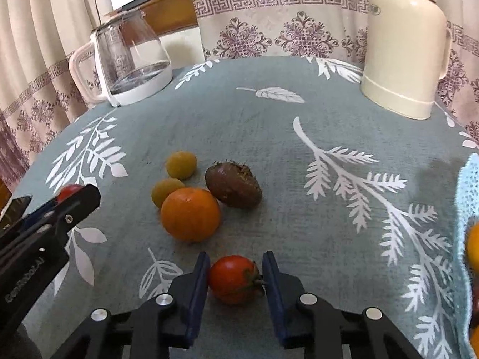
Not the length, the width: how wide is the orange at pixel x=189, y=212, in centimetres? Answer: About 4 cm.
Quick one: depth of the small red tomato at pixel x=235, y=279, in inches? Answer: Roughly 4 in.
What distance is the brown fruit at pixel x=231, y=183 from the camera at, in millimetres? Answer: It's roughly 146 mm from the lens.
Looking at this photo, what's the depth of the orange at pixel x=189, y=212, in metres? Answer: It's about 0.14 m away.
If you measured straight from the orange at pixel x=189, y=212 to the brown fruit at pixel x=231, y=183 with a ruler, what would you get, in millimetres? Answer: Somewhere around 34 mm.
